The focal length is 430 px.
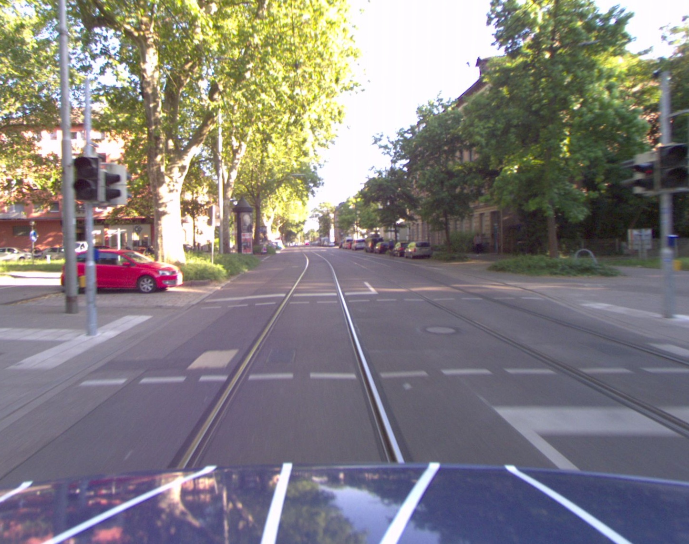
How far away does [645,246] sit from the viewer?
901 inches

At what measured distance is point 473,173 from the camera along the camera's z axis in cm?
2939

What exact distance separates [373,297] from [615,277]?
994cm

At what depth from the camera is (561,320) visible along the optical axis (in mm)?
8974

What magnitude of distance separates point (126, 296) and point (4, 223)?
47.1 m

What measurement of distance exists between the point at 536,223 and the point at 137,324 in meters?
27.9

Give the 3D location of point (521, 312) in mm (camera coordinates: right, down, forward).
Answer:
(3565, 813, 9723)

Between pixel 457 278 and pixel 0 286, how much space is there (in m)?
17.6

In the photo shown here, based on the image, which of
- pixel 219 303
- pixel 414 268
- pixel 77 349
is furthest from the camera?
pixel 414 268

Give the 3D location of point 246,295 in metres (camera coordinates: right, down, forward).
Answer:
(-3.24, 0.75, 13.65)

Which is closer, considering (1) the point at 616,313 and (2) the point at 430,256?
(1) the point at 616,313

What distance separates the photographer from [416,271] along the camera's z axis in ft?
68.9

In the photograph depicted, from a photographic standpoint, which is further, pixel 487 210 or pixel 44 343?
pixel 487 210

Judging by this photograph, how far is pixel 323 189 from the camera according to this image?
52966mm

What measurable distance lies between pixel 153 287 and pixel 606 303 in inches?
485

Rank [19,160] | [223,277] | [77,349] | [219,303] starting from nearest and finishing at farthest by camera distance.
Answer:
[77,349] < [219,303] < [223,277] < [19,160]

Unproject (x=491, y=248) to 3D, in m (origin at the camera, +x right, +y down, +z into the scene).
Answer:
(12.02, -2.07, 38.78)

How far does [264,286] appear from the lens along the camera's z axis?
52.7 feet

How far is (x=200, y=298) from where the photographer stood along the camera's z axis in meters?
12.9

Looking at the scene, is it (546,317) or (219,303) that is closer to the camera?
(546,317)

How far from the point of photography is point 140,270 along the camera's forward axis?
43.3 ft

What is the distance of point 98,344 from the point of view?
7151 millimetres

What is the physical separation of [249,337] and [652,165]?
25.7ft
